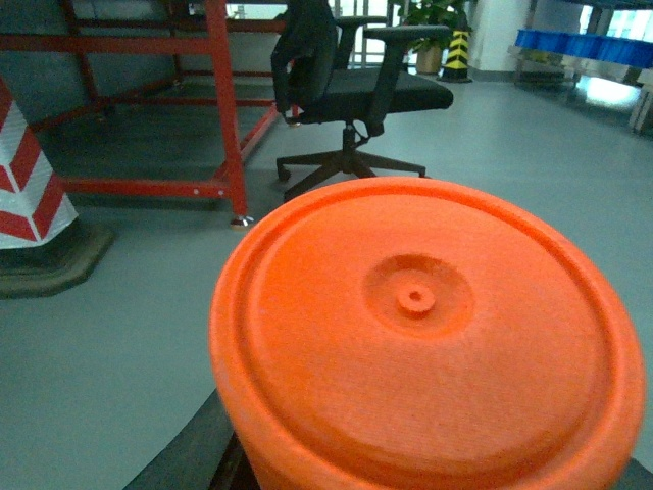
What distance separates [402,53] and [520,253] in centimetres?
126.5

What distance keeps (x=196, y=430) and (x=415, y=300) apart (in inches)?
1.69

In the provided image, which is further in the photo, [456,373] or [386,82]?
[386,82]

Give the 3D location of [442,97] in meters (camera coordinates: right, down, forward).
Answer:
(0.354, -0.510, 1.333)

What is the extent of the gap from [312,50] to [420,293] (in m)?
1.342

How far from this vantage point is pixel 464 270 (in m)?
0.065

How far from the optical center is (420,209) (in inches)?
2.69

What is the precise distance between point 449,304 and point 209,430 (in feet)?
0.147

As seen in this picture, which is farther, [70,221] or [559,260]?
[70,221]

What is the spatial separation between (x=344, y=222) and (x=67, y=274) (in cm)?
125.4

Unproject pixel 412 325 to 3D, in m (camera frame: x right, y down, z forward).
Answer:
(0.012, 0.011, 0.063)

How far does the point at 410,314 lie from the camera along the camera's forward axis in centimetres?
6.3

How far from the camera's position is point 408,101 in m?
1.297

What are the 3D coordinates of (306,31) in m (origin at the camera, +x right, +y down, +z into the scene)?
(-0.079, -0.652, 1.196)

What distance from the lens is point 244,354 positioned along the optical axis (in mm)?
61

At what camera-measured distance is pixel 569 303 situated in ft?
0.203

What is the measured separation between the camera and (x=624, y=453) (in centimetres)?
5.9

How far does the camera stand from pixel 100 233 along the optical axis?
1.280 m

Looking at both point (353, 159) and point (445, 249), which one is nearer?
point (445, 249)

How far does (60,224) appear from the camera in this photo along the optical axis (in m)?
1.145
